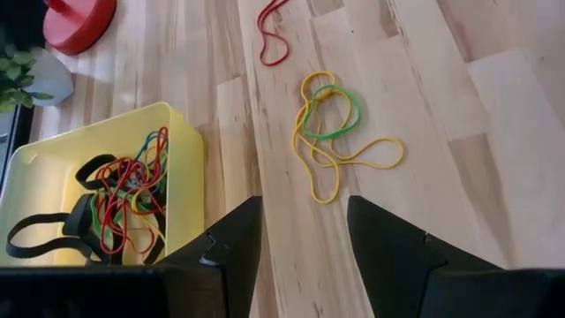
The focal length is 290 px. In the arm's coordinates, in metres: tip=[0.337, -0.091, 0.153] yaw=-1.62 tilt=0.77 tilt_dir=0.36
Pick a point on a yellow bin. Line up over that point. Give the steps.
Yellow bin: pixel (44, 190)
Where the gripper would land: (361, 240)
Offset right in the image ≈ -0.417 m
Offset up in the image ≈ 0.075 m
Image right, in the arm's axes = (cos(yaw), sin(yaw)) = (cos(-1.62), sin(-1.62)) = (-0.049, -0.999)
Image up, in the arm's axes = (-sin(yaw), cos(yaw)) = (0.999, -0.049)
Move = offset right * image right + offset up * image up = -0.417 * (-0.049, -0.999) + 0.075 * (0.999, -0.049) = (0.095, 0.413) m
Target = tip + move = (0.337, -0.091) + (0.095, 0.413) = (0.432, 0.322) m
Length of the move = sqrt(0.095^2 + 0.413^2) = 0.424 m
Lined up to begin with (within 0.02 m)? 0.424 >= 0.02, so no
